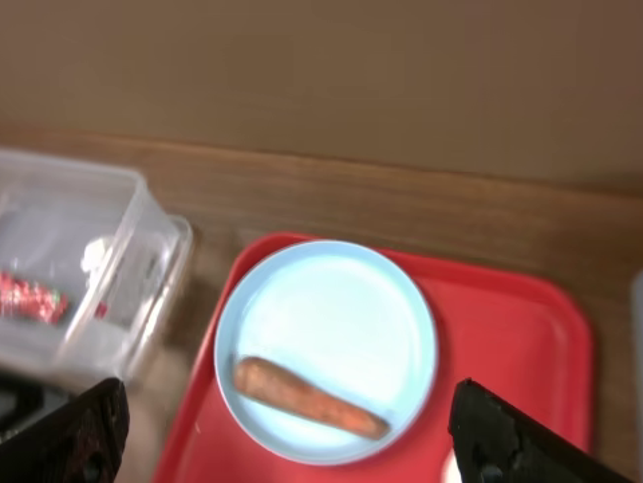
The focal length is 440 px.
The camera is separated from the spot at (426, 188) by 43.6 cm.
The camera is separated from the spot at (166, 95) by 44.6 cm.
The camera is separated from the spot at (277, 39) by 33.9 cm.
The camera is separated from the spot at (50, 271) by 46.5 cm.
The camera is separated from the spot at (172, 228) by 43.2 cm.
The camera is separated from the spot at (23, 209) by 51.2 cm.
